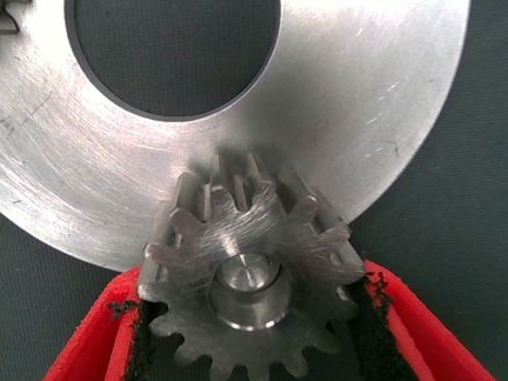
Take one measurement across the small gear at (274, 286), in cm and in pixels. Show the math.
Real size ≈ 3.7 cm
Edges: (156, 228), (339, 319)
Size in the image = √((339 - 156)² + (319 - 228)²) = 204 px
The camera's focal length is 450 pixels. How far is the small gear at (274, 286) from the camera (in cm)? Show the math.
Depth = focal length × real size / size in the image = 450 × 3.7 / 204 = 8.2 cm
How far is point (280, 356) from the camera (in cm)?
8.5
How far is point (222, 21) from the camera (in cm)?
11.3
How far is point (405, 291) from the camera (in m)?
0.08
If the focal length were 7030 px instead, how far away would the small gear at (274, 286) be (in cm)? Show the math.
Depth = focal length × real size / size in the image = 7030 × 3.7 / 204 = 127.5 cm
